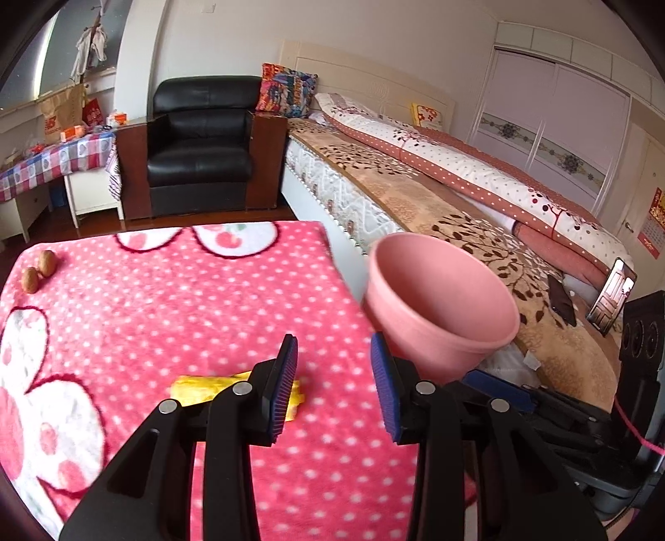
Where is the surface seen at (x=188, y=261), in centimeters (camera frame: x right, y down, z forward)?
(-17.7, -1.6, 27.6)

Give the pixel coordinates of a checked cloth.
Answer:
[54,160]

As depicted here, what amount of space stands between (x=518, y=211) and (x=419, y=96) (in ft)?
6.589

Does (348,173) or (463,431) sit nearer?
(463,431)

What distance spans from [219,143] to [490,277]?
1419mm

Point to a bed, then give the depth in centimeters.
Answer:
[454,198], 66.0 centimeters

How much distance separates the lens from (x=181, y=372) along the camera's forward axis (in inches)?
6.98

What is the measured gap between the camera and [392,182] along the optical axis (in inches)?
26.58

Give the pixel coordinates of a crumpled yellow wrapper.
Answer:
[208,389]

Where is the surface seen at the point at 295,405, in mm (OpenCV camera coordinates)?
(-28, 97, 171)

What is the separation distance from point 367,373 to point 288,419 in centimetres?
8.0

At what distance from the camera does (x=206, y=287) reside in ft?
0.835

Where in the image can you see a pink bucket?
(441, 308)

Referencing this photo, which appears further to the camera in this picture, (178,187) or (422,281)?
(178,187)

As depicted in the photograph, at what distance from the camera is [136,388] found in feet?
0.490

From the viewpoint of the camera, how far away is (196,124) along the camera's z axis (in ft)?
4.022

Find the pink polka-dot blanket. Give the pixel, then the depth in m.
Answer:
[166,316], 0.213 m

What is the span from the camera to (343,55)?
4.606 feet

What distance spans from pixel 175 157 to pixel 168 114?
53.0cm

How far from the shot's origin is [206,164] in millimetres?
1078

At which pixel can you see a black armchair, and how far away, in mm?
(200, 142), 1184 mm

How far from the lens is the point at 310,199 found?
105.0 cm

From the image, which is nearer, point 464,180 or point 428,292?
point 428,292
